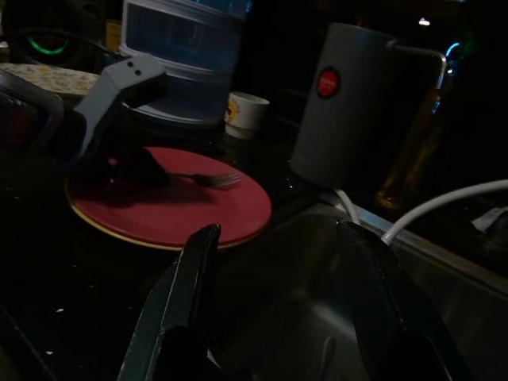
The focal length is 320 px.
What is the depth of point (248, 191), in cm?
40.8
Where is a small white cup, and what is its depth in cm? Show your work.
Location: (246, 111)
Endpoints: (226, 110), (261, 122)
Apparent size = √((261 - 226)² + (122 - 110)²) = 37 px
Actual size ≈ 7.6 cm
Distance from the camera = focal length × actual size / apparent size = 320 × 7.6 / 37 = 65.7 cm
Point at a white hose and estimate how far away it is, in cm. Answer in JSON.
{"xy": [411, 213], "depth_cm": 37.7}
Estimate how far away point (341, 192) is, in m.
0.55
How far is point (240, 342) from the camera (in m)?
0.48
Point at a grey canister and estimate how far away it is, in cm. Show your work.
Location: (353, 79)
Endpoints: (323, 185), (368, 29)
Apparent size = √((368 - 323)² + (185 - 29)²) = 162 px
Actual size ≈ 24.3 cm
Distance from the camera = focal length × actual size / apparent size = 320 × 24.3 / 162 = 48.0 cm
